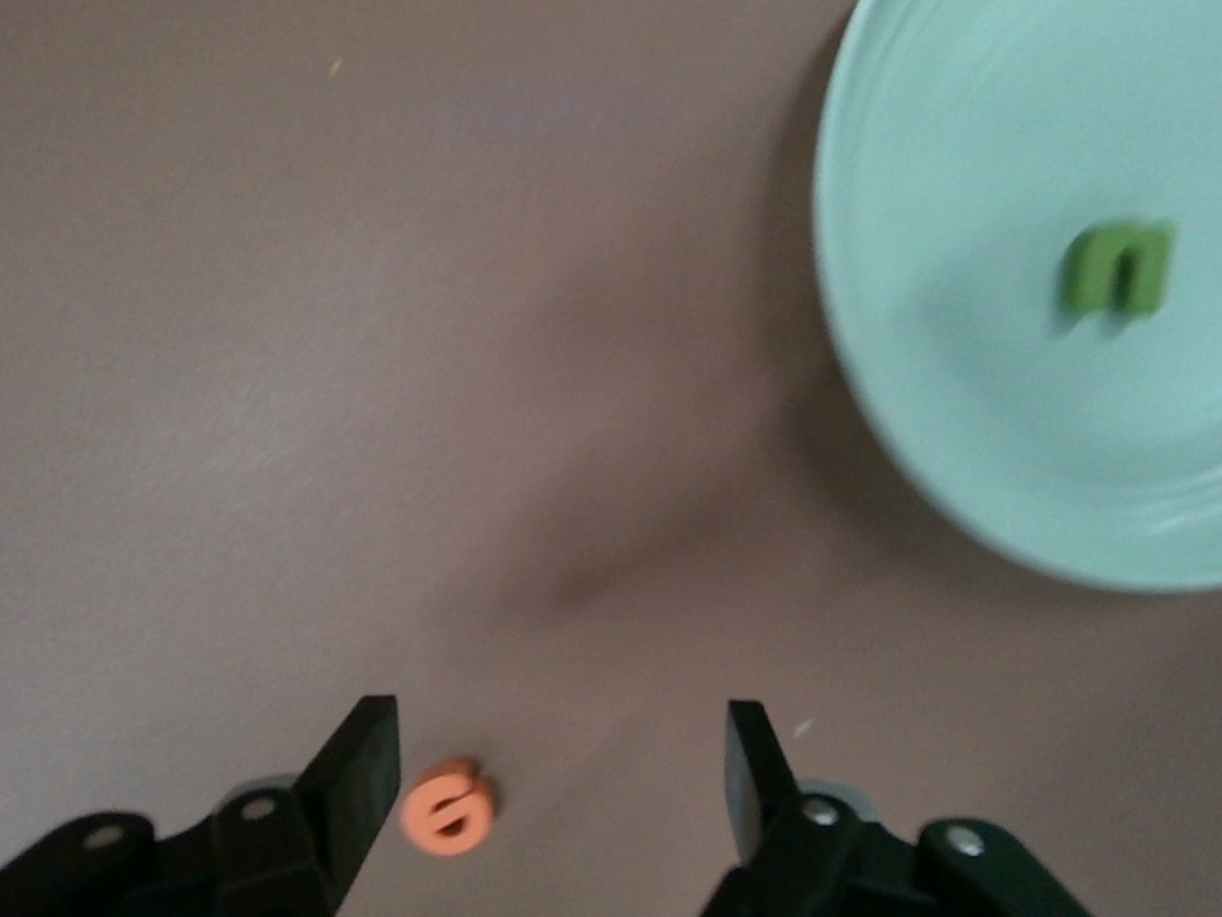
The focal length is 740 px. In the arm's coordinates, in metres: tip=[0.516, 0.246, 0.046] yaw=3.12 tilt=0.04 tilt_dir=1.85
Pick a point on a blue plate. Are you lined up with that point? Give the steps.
Blue plate: at (995, 128)
Where the gripper would land: (574, 640)
Error right in the picture ≈ 0.111 m
Error up in the picture ≈ 0.139 m
Picture right, in the arm's axes = (cos(yaw), sin(yaw)) = (cos(3.12), sin(3.12)) = (-1.000, 0.022)
Picture up, in the arm's axes = (-sin(yaw), cos(yaw)) = (-0.022, -1.000)
Move = error right × picture right + error up × picture up = 0.111 × (-1.000, 0.022) + 0.139 × (-0.022, -1.000) = (-0.114, -0.137) m
New position = tip + move = (0.516, 0.246) + (-0.114, -0.137) = (0.402, 0.109) m
Length of the move = √((-0.114)² + (-0.137)²) = 0.178 m
Lined up (within 0.02 m)? 0.178 ≥ 0.02, so no
